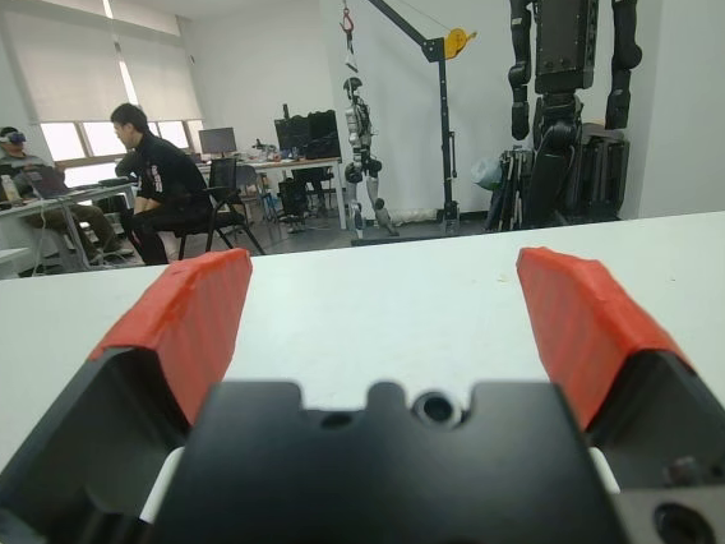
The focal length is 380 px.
- the spot at (455, 181) depth estimate: 3.02 m
- the spot at (315, 46) distance from viewpoint: 3.92 m
- proximity winner the spot at (446, 4) vs the spot at (683, 124): the spot at (683, 124)
- closer to camera (the spot at (114, 221) vs the spot at (523, 345)): the spot at (523, 345)
- the spot at (717, 336) depth from viewpoint: 0.26 m
